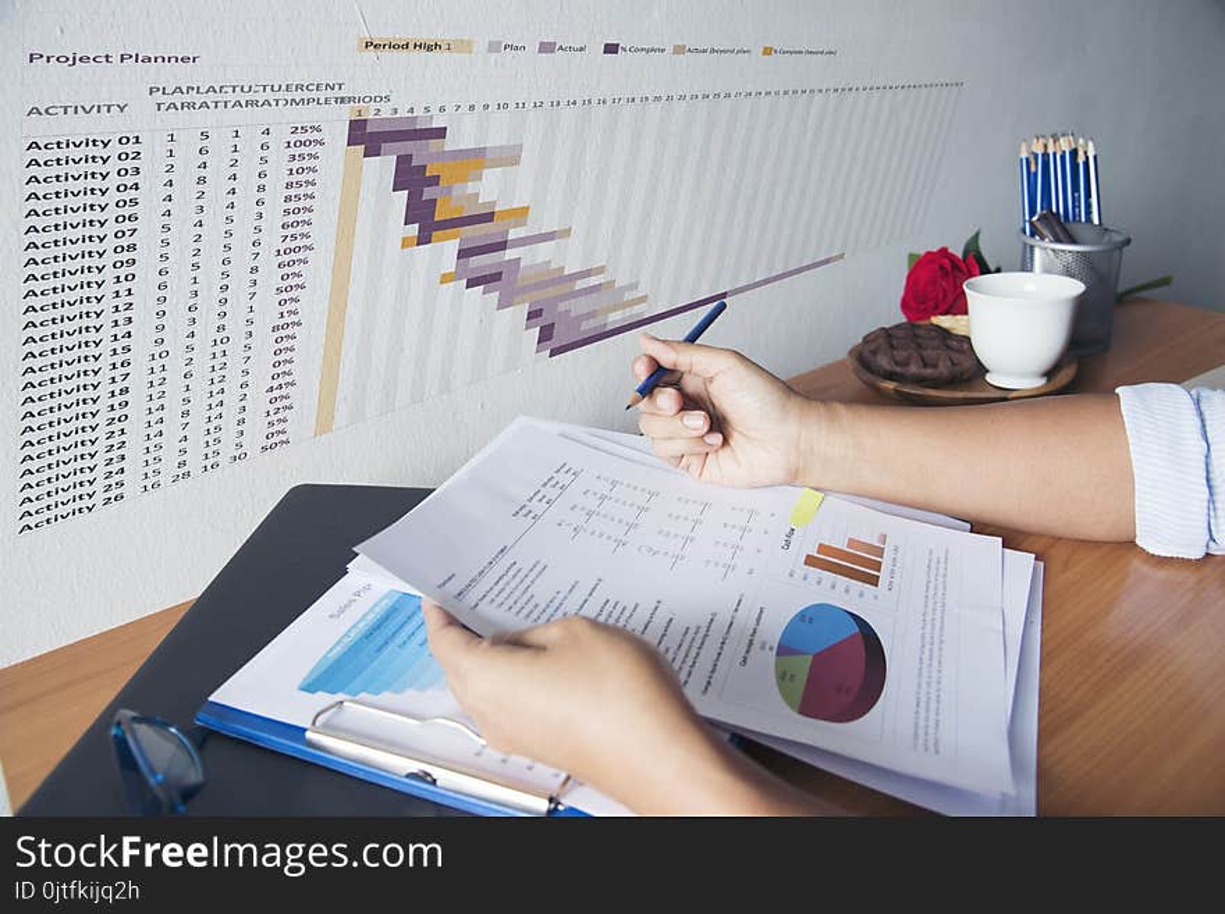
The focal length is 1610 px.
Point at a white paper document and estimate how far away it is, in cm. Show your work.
Position in the image: (737, 597)
Edges: (430, 497), (1004, 686)
Apparent size = sqrt((1004 - 430)^2 + (686 - 497)^2) = 604 px
True size: about 29.3 cm
Depth = focal length * true size / apparent size = 1610 * 29.3 / 604 = 78.1 cm
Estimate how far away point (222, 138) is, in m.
0.843
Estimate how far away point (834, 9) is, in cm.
118.9
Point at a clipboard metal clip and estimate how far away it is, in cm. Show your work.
Position in the image: (421, 764)
Edges: (315, 717), (560, 803)
Apparent size = sqrt((560 - 315)^2 + (803 - 717)^2) = 260 px
True size: about 11.1 cm
Depth = focal length * true size / apparent size = 1610 * 11.1 / 260 = 68.7 cm
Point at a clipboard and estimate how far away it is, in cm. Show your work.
Position in the image: (393, 757)
Edges: (203, 707), (585, 813)
Apparent size = sqrt((585 - 203)^2 + (813 - 707)^2) = 396 px
True size: about 16.9 cm
Depth = focal length * true size / apparent size = 1610 * 16.9 / 396 = 68.7 cm
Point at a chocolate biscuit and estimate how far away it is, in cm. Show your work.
Position in the image: (919, 354)
Edges: (859, 347), (977, 362)
Apparent size = sqrt((977 - 859)^2 + (362 - 347)^2) = 119 px
True size: about 8.4 cm
Depth = focal length * true size / apparent size = 1610 * 8.4 / 119 = 113.6 cm
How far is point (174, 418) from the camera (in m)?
0.873
